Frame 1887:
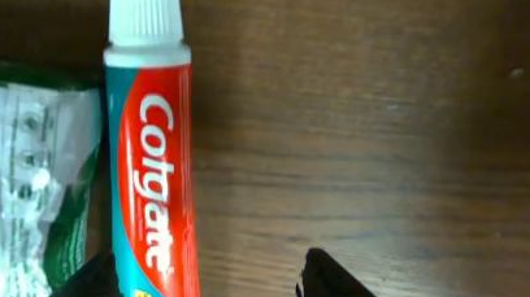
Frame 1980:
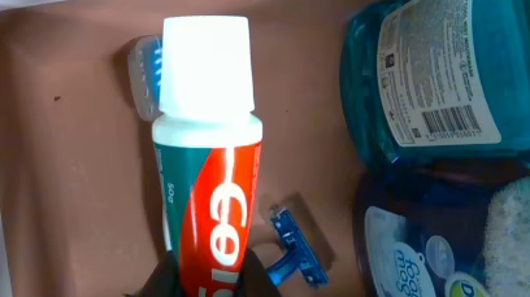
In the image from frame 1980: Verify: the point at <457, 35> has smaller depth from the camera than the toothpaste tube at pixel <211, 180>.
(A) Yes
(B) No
(B)
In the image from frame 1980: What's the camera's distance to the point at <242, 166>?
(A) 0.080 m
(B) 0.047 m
(A)
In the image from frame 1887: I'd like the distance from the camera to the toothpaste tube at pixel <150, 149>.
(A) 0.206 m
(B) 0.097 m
(B)
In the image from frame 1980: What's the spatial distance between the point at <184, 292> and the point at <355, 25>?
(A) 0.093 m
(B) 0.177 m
(B)
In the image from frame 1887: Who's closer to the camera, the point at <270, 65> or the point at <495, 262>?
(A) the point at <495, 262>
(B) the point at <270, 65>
(B)
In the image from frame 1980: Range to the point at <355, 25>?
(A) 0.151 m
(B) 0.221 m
(B)
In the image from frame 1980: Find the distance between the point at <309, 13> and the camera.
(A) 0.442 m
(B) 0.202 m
(B)
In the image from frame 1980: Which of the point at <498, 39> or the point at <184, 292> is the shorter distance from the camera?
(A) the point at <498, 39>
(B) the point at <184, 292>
(B)
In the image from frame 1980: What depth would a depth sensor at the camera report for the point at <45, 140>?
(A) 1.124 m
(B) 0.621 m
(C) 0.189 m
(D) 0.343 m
(C)
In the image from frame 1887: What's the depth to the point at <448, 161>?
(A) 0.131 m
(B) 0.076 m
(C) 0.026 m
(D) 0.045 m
(A)
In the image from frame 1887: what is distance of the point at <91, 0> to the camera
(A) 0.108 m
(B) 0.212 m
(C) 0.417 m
(A)
